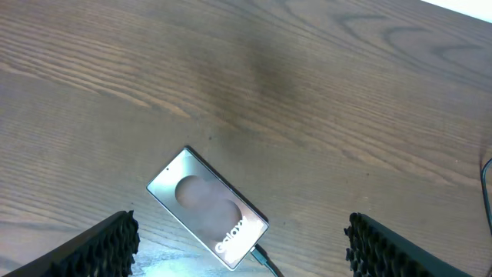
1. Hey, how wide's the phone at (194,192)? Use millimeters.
Best guess: 82 millimeters.
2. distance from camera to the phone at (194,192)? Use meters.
Roughly 0.35 meters from the viewpoint.
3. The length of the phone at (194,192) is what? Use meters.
0.16 meters end to end.
